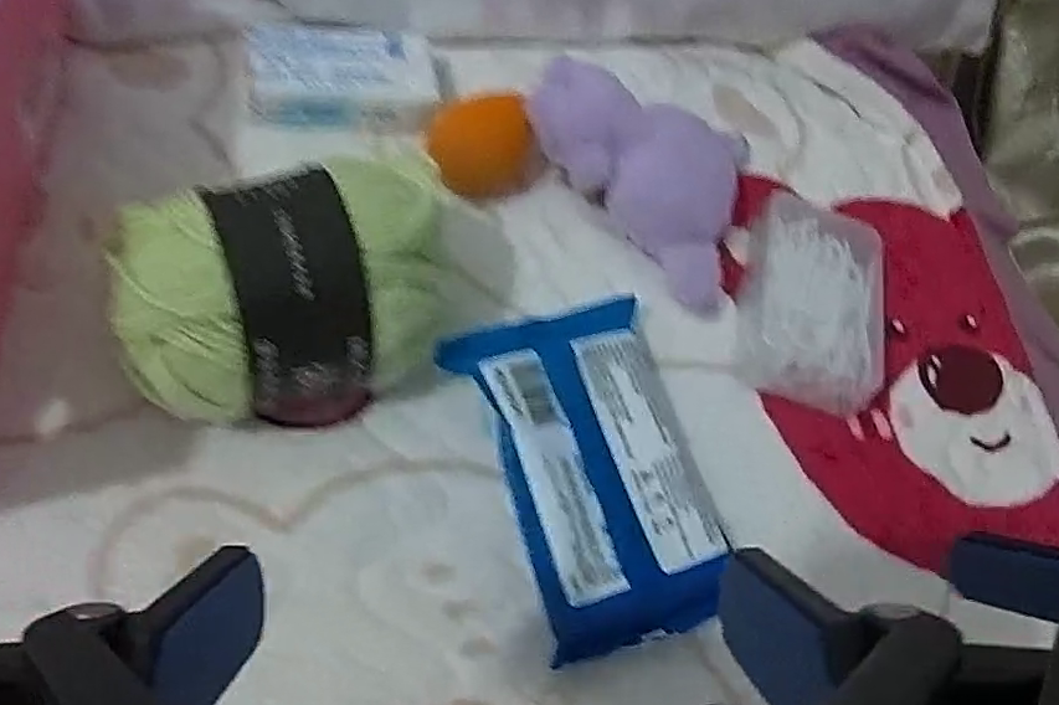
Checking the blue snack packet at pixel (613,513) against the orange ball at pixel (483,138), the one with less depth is the blue snack packet.
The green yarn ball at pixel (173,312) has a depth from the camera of 26.5 centimetres.
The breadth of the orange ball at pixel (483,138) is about 4.3 centimetres.
